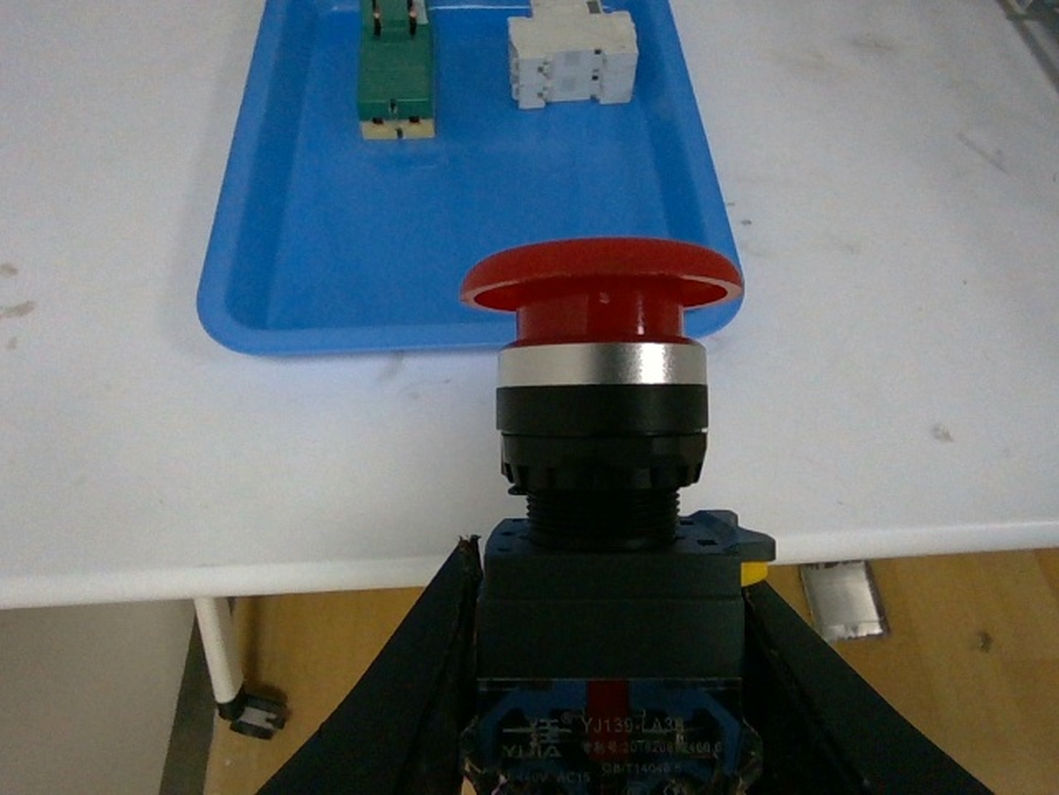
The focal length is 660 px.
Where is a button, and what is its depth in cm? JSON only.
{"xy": [603, 416], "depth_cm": 7.8}
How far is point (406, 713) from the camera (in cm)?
6.6
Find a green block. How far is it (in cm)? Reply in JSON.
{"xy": [397, 68], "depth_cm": 39.9}
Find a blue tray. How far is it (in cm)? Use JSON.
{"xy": [298, 217], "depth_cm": 38.1}
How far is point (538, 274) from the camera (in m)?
0.078
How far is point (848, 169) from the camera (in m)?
0.411
